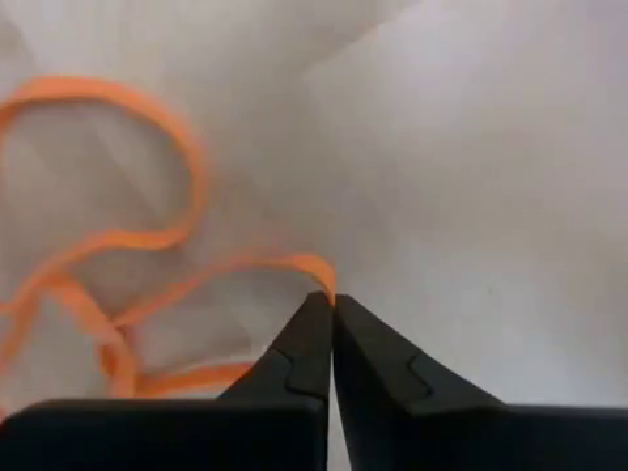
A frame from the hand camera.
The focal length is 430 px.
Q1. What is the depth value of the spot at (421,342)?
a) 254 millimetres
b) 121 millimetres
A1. b)

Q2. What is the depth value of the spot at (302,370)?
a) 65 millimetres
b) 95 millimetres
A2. a)

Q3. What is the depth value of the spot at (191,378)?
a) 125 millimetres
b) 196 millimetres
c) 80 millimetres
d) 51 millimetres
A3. a)

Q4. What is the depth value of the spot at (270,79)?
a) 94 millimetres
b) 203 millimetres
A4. a)

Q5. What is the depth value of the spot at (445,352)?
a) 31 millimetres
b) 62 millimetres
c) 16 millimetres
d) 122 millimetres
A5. d)

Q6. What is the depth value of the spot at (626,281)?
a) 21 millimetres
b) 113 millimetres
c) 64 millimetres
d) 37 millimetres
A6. b)

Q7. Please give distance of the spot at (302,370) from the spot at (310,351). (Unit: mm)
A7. 7 millimetres

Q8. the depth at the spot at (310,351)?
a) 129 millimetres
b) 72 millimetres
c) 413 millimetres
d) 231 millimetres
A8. b)

